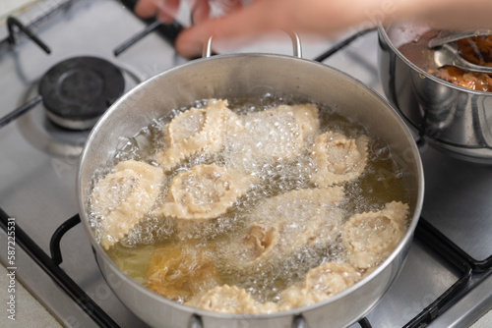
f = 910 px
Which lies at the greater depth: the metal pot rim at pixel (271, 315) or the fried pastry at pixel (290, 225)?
The fried pastry
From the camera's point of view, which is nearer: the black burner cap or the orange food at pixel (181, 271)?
The orange food
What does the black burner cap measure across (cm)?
About 6.8 centimeters
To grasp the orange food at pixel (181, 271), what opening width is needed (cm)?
About 5.4 centimeters
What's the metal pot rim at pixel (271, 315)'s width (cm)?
About 25.2 centimeters
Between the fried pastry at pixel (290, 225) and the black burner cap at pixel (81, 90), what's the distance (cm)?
About 28.0 centimeters
